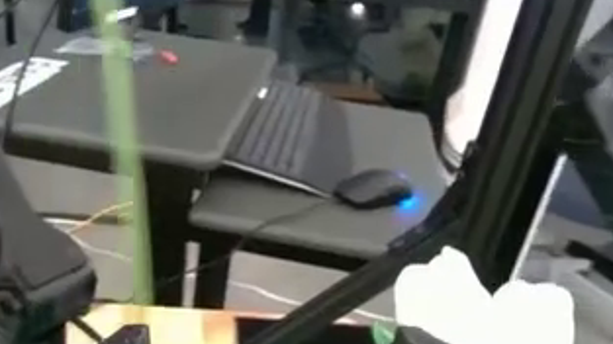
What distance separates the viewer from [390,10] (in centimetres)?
360.2

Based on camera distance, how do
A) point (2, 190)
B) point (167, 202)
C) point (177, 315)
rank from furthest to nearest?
point (167, 202), point (177, 315), point (2, 190)

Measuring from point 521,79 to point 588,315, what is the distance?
6.279 ft

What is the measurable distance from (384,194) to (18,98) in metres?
0.526

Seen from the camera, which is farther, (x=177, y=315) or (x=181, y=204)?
(x=181, y=204)

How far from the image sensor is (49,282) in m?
0.487

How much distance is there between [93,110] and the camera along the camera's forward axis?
2.803ft

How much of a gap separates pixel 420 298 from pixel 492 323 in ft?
0.094

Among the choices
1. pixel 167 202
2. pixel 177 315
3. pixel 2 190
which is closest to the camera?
pixel 2 190

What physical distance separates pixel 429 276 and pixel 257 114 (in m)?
0.818

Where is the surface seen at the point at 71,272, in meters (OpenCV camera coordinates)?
(-0.196, 0.083, 0.502)

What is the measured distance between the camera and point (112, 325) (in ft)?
2.169

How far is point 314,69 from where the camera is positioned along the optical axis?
12.264 ft

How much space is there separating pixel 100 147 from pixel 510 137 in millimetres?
493

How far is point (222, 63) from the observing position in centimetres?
117.4

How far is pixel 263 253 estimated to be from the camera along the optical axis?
0.814 metres

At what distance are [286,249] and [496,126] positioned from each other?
1.249 feet

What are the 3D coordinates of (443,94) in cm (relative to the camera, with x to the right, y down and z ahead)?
(71.3, -40.1, 359.7)

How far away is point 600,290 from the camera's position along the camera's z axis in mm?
2300

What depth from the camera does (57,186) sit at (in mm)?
2485

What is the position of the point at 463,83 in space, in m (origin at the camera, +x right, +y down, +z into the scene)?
(0.799, -0.453, 3.537)

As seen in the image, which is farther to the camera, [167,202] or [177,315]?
[167,202]
